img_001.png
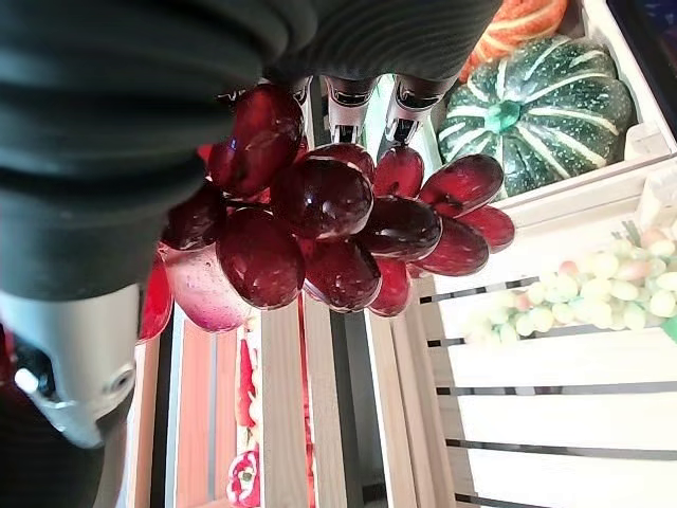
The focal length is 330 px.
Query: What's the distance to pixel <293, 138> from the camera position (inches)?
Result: 3.9
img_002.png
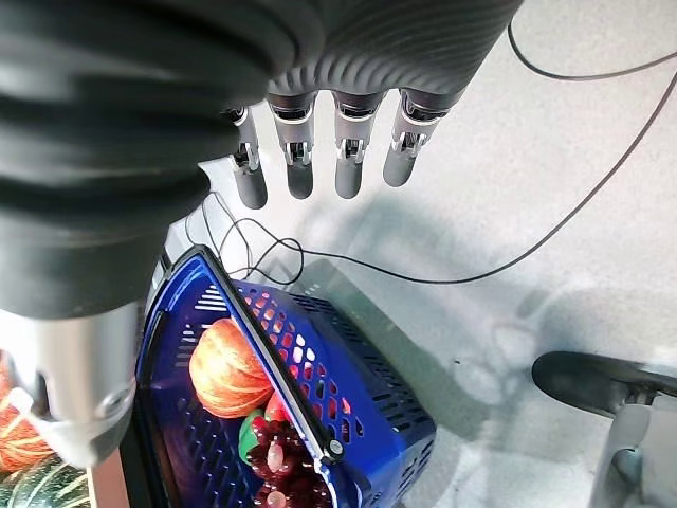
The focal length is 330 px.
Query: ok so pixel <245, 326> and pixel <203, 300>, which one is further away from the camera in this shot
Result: pixel <203, 300>
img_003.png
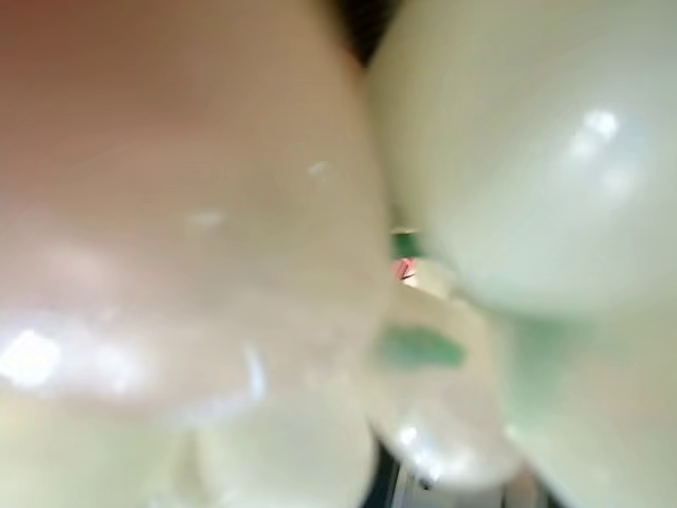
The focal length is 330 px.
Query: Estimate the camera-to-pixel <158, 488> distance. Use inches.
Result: 2.9
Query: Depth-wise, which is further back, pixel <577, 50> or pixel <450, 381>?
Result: pixel <577, 50>
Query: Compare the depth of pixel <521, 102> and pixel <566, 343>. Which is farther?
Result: pixel <521, 102>
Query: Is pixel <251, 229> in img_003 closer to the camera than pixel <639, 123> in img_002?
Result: yes
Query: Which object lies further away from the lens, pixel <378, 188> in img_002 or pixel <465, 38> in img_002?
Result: pixel <378, 188> in img_002
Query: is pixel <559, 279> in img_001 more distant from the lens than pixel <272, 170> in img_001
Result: yes
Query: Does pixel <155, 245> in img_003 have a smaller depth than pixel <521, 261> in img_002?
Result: yes
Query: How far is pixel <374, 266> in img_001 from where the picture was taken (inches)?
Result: 4.1
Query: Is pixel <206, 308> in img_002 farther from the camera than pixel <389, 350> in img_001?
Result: yes
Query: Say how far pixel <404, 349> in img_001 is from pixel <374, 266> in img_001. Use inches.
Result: 19.2
